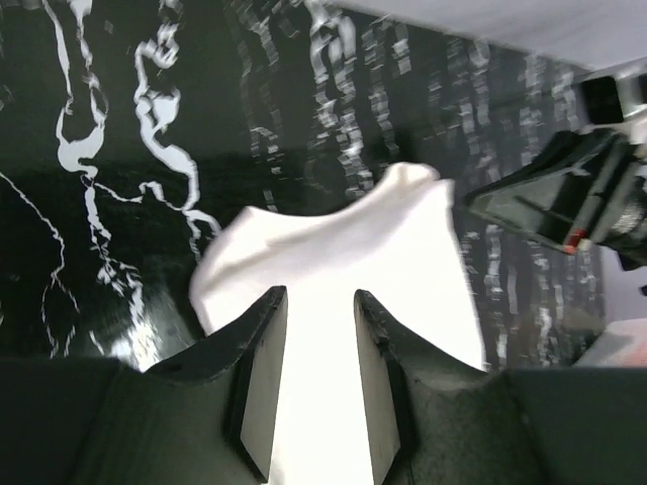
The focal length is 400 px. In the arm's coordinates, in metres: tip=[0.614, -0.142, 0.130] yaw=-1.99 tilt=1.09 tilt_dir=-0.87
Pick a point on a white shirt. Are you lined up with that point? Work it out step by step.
White shirt: pixel (389, 247)
Going straight down, the gripper lands at: (217, 287)
Offset right in the image ≈ 0.123 m
Offset up in the image ≈ 0.027 m
Image right, in the arm's axes = (cos(yaw), sin(yaw)) = (cos(-1.99), sin(-1.99)) = (-0.407, -0.913)
Image up, in the arm's axes = (-sin(yaw), cos(yaw)) = (0.913, -0.407)
Move = offset right × image right + offset up × image up = 0.123 × (-0.407, -0.913) + 0.027 × (0.913, -0.407) = (-0.025, -0.123) m
Target = tip + move = (0.614, -0.142) + (-0.025, -0.123) = (0.589, -0.265) m
Length of the move = √((-0.025)² + (-0.123)²) = 0.126 m
Lined up (within 0.02 m)? 0.126 ≥ 0.02, so no
